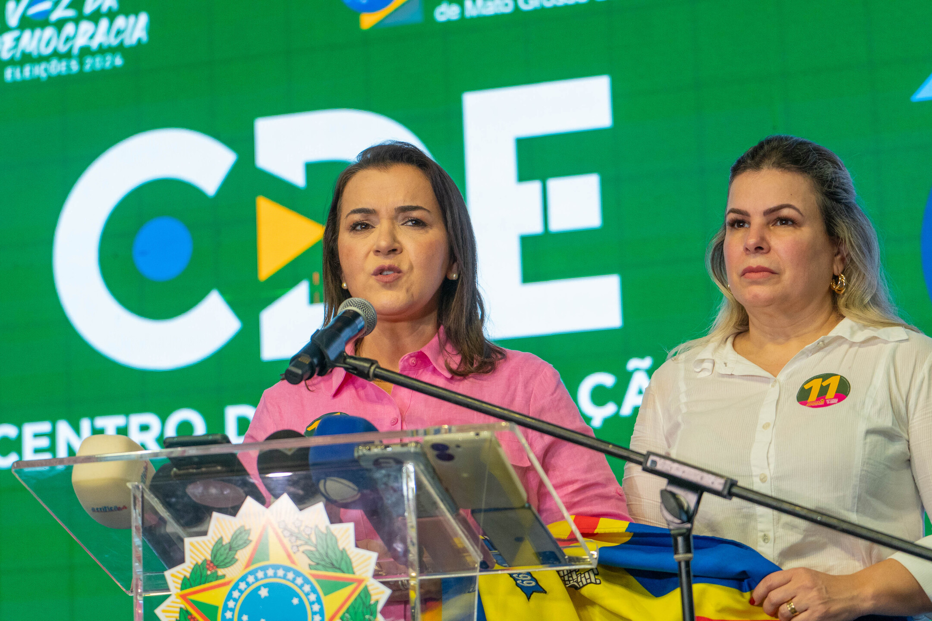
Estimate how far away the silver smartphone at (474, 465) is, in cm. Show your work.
Edges: (424, 437), (525, 505)
Real size across the view ≈ 12.6 cm
Size in pixels = √((525 - 424)² + (505 - 437)²) = 122 px
Focal length ≈ 4180 px
Depth = focal length × real size / size in pixels = 4180 × 12.6 / 122 = 431.7 cm
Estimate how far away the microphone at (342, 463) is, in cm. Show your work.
Edges: (343, 413), (343, 508)
Real size across the view ≈ 9.9 cm
Size in pixels = 508 - 413 = 95 px
Depth = focal length × real size / size in pixels = 4180 × 9.9 / 95 = 435.6 cm
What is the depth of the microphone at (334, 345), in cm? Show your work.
Edges: (370, 303), (290, 383)
Real size across the view ≈ 12.0 cm
Size in pixels = √((370 - 290)² + (383 - 303)²) = 113 px
Depth = focal length × real size / size in pixels = 4180 × 12.0 / 113 = 443.9 cm
